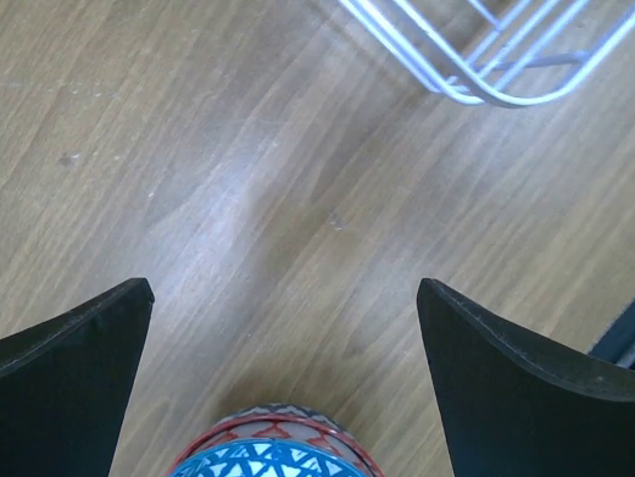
**Question:** Which has the larger depth value, pixel [1, 423] or pixel [485, 177]?
**Answer:** pixel [485, 177]

**Question:** What distance separates pixel [127, 129] from the camera? No need to be exact.
**Answer:** approx. 26 centimetres

**Question:** What's the camera's distance to pixel [532, 259]? No need to be exact.
**Answer:** approx. 27 centimetres

**Question:** Compute the depth of pixel [558, 4] in camera coordinates. No need to be exact.
**Answer:** approx. 25 centimetres

**Question:** How far away from the viewer does pixel [55, 222] sit? No need to be exact.
**Answer:** approx. 27 centimetres

**Question:** So how far away from us is pixel [350, 49] in this picture? No need to be exact.
**Answer:** approx. 25 centimetres

**Question:** How far from pixel [350, 49] is pixel [55, 222]? No need to be exact.
**Answer:** approx. 19 centimetres

